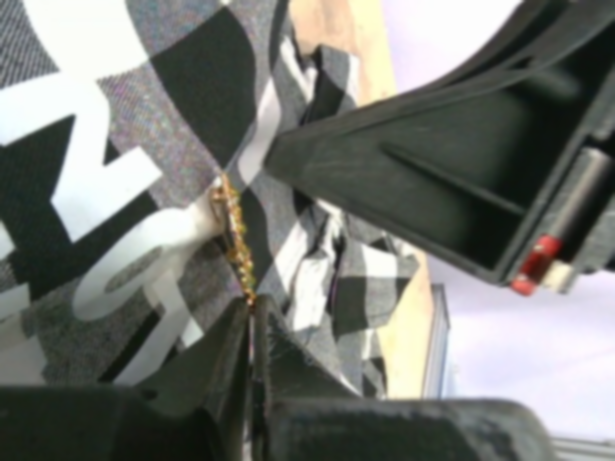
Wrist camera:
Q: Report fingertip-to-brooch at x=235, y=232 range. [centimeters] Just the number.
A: 2.4
